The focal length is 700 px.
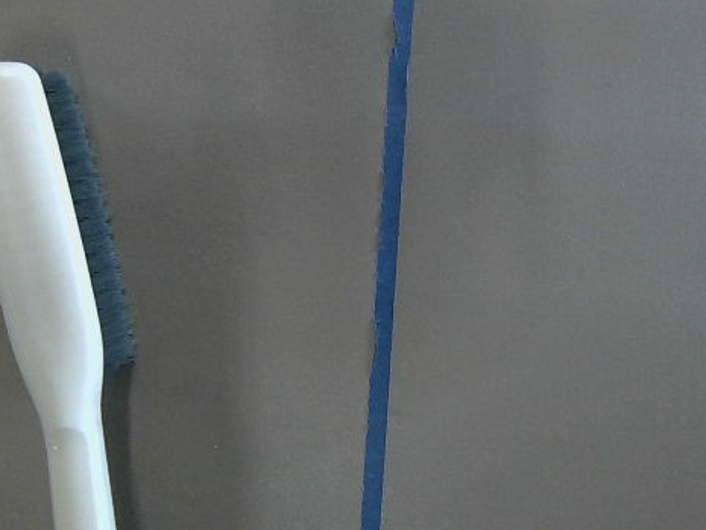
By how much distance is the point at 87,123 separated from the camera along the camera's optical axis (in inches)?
13.47

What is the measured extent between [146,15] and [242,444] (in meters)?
0.219

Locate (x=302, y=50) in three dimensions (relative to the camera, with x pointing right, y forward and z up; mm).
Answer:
(-25, 343, 105)

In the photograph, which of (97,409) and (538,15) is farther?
(538,15)

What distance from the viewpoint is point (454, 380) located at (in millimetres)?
358

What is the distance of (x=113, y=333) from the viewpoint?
1.142 ft

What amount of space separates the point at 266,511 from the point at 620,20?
11.86 inches

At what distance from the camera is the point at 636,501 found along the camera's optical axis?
36.5cm

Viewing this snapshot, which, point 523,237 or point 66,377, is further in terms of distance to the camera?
point 523,237

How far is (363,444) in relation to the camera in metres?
0.359

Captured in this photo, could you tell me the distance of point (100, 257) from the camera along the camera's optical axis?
34.5 cm

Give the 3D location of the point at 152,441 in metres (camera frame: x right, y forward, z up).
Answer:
(-0.103, 0.356, -0.090)

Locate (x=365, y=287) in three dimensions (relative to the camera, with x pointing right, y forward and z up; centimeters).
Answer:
(0.6, 35.3, -1.1)

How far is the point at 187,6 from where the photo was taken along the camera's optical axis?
0.339 m

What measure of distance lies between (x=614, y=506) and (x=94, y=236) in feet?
0.970

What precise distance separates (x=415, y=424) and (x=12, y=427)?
0.206 m

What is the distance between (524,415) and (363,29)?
208 millimetres

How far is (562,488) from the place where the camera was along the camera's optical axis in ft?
1.192

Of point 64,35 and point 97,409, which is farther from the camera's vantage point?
point 64,35

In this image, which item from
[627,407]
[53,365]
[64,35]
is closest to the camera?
[53,365]

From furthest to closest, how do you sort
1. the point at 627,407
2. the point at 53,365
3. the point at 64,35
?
1. the point at 627,407
2. the point at 64,35
3. the point at 53,365

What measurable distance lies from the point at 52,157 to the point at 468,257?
200 mm

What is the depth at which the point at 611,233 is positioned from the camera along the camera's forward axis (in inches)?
13.95
